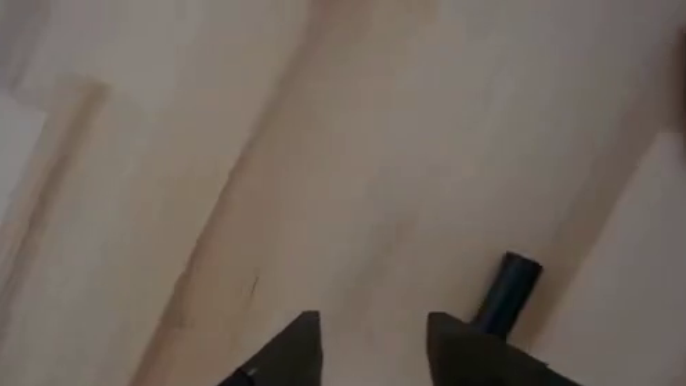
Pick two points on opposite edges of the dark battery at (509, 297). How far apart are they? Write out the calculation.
Actual size ≈ 1.4 cm
Edges: (489, 287), (524, 304)
Apparent size = √((524 - 489)² + (304 - 287)²) = 39 px
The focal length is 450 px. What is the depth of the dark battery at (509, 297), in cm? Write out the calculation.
Distance = focal length × actual size / apparent size = 450 × 1.4 / 39 = 16.2 cm
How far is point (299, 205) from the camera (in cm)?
18.5
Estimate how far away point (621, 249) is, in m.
0.17
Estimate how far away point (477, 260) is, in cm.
17.4
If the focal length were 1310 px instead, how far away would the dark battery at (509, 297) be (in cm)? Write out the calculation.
Distance = focal length × actual size / apparent size = 1310 × 1.4 / 39 = 47.0 cm
